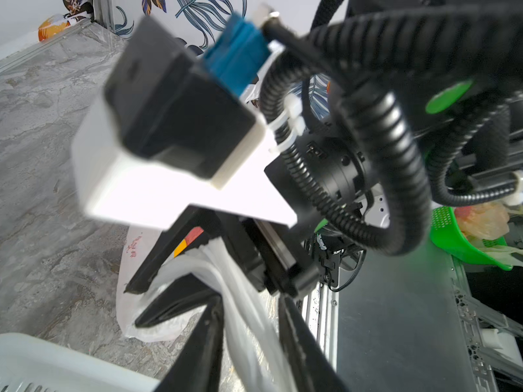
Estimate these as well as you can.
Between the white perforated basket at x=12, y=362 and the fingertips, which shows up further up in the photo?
the fingertips
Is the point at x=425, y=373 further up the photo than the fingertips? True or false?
false
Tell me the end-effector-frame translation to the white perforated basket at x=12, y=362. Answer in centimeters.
24.2 centimetres to the left, 16.2 centimetres down, 6.0 centimetres forward
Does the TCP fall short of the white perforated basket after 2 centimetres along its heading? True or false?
true
